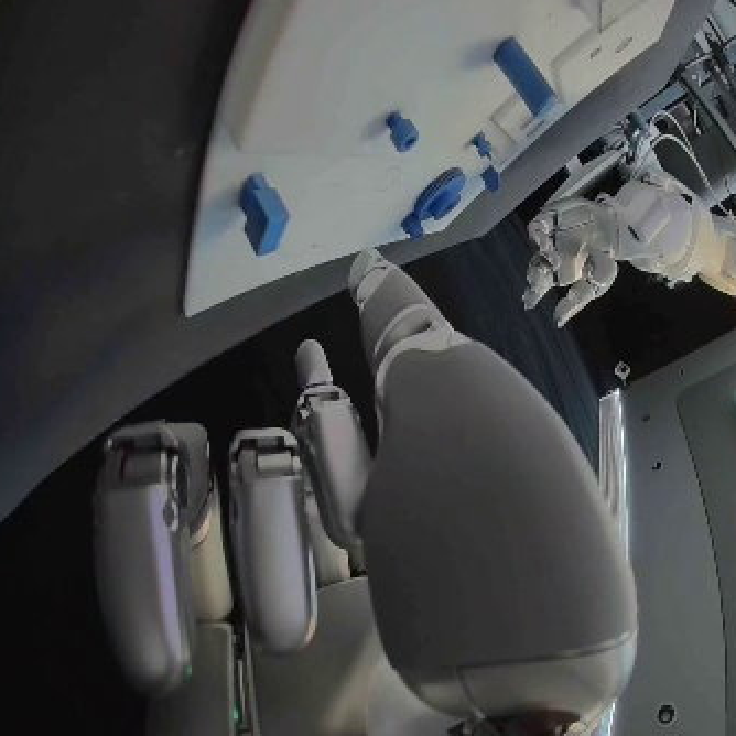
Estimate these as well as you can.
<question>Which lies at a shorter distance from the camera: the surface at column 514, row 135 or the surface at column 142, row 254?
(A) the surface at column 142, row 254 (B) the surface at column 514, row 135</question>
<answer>(A)</answer>
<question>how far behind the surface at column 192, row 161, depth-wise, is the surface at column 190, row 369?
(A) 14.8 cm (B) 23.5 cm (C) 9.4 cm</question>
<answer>(A)</answer>
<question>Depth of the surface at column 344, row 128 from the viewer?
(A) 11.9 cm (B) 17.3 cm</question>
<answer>(A)</answer>
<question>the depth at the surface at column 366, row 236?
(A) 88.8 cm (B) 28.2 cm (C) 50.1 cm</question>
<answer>(B)</answer>
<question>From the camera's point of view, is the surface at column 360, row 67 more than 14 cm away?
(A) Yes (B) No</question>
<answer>(B)</answer>
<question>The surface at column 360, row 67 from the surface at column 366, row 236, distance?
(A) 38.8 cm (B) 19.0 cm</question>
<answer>(B)</answer>
